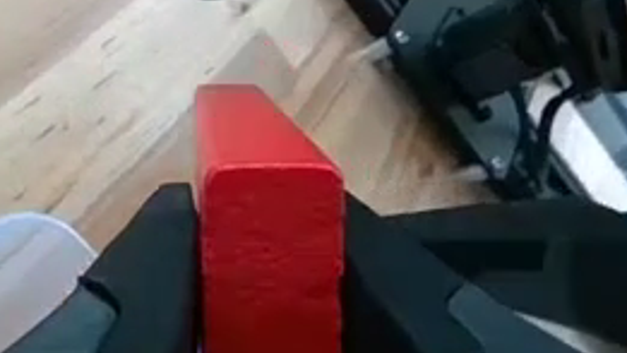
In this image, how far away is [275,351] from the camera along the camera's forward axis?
8.3 cm

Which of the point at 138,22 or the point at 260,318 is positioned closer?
the point at 260,318

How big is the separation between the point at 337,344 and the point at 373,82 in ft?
1.409

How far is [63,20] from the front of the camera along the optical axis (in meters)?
0.342

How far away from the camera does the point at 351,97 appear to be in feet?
1.585

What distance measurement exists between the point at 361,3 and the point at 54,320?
46.7 centimetres

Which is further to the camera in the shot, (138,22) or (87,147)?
(138,22)

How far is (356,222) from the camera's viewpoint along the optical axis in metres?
0.095

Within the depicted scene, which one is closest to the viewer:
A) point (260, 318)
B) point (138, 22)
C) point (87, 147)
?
point (260, 318)

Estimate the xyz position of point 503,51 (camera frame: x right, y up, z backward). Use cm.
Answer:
(11.5, 7.9, -50.1)

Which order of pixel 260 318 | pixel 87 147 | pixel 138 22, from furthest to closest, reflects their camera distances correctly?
pixel 138 22 → pixel 87 147 → pixel 260 318

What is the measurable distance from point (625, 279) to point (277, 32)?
0.319 m

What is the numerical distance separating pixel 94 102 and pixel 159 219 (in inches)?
10.42

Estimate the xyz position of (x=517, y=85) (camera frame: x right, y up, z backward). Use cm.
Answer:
(12.7, 6.0, -51.8)

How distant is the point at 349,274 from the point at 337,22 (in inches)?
16.86

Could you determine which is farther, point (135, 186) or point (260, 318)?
point (135, 186)

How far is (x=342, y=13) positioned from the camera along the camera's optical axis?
1.660 feet

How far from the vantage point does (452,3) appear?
1.808 ft

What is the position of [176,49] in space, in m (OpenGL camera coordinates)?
(-0.070, 0.065, -0.388)

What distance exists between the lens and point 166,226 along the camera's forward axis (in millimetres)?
90

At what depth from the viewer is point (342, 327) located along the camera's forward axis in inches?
3.27

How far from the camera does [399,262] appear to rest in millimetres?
85
